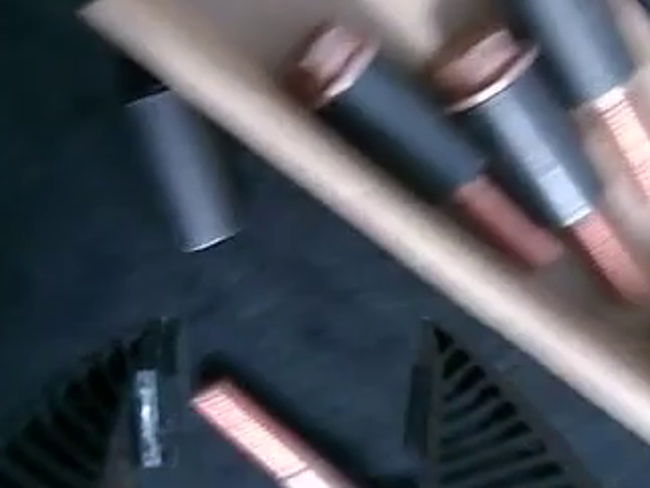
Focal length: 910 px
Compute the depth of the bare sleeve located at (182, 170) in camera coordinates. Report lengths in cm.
19.6
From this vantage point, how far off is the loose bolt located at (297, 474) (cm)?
23.2
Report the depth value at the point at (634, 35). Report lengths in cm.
21.9
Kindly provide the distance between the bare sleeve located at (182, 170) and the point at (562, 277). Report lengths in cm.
9.7
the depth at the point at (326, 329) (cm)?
23.1
